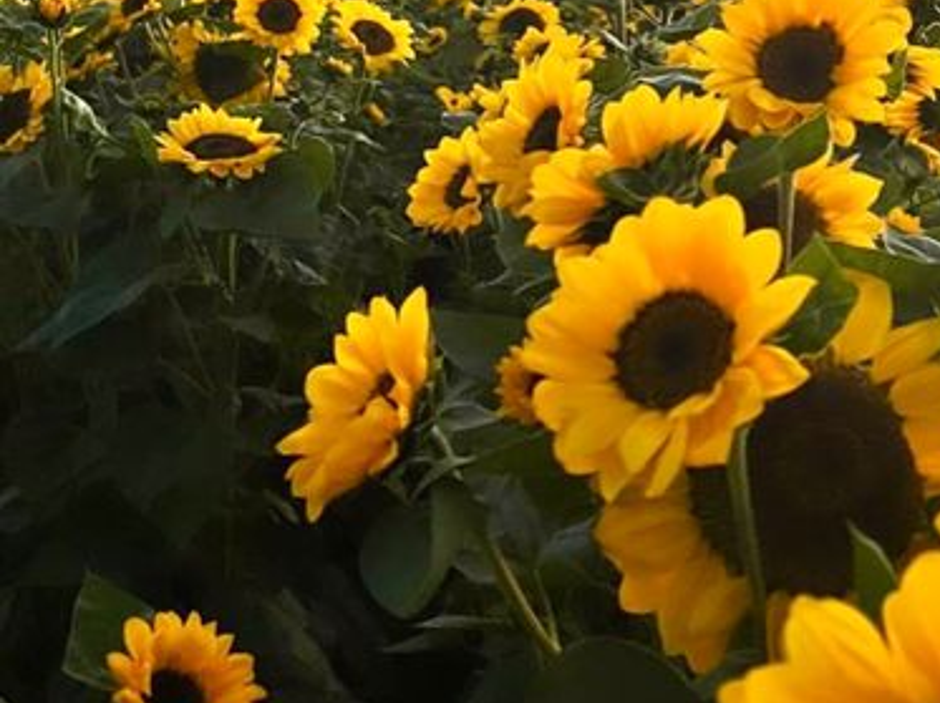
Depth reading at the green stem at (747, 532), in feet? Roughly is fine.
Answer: 4 ft.
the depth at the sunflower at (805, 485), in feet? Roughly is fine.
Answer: 4 ft.
